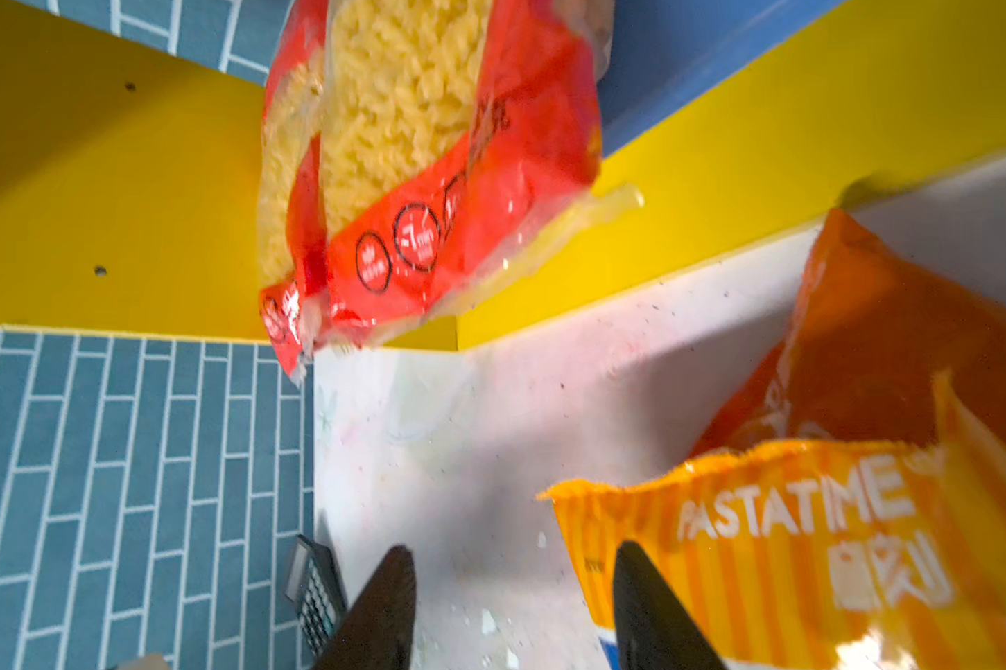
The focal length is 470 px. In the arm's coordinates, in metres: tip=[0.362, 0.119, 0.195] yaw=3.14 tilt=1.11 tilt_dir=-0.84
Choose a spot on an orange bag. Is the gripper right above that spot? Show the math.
Orange bag: pixel (885, 324)
Going straight down, the gripper lands at: (741, 514)
Error right in the picture ≈ 0.036 m
Error up in the picture ≈ 0.057 m
Picture right, in the arm's axes = (cos(yaw), sin(yaw)) = (cos(3.14), sin(3.14)) = (-1.000, 0.002)
Picture up, in the arm's axes = (-sin(yaw), cos(yaw)) = (-0.002, -1.000)
Move = error right * picture right + error up * picture up = 0.036 * (-1.000, 0.002) + 0.057 * (-0.002, -1.000) = (-0.036, -0.057) m
Target = tip + move = (0.362, 0.119) + (-0.036, -0.057) = (0.326, 0.062) m
Length of the move = sqrt((-0.036)^2 + (-0.057)^2) = 0.067 m
Lined up (within 0.02 m)? 0.067 >= 0.02, so no
